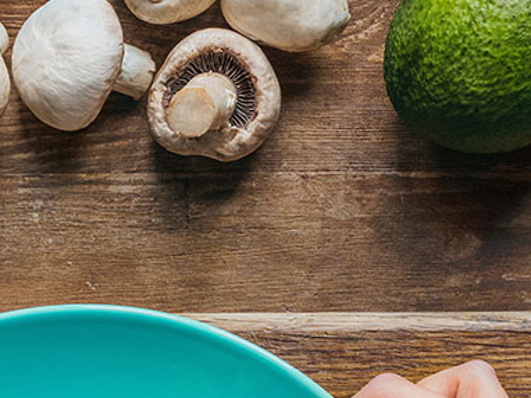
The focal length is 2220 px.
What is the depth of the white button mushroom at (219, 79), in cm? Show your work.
Endpoints: (215, 27), (216, 160)
Physical size ~ 4.7 cm
Apparent size = sqrt((216 - 215)**2 + (160 - 27)**2) = 133 px
Depth = focal length * physical size / apparent size = 2220 * 4.7 / 133 = 78.5 cm
